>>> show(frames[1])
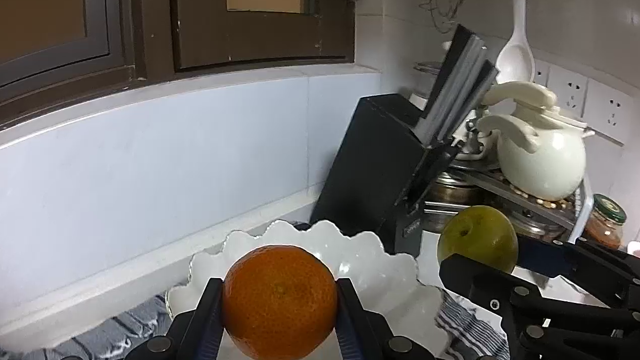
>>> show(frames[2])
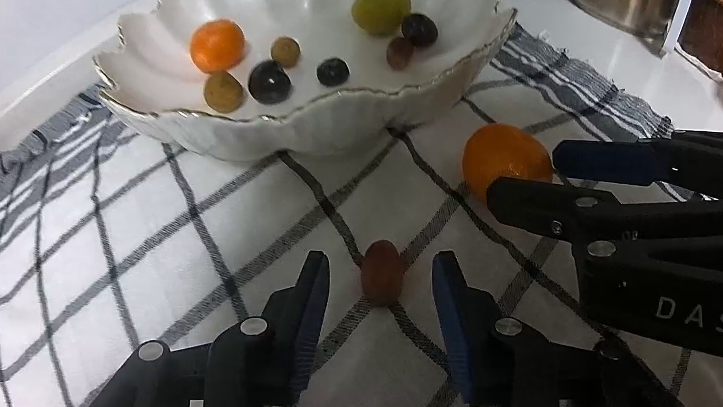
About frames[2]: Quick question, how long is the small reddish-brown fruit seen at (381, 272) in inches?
1.1
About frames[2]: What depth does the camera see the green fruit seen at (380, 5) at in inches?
10.0
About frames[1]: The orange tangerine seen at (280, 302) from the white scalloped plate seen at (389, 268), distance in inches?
11.5
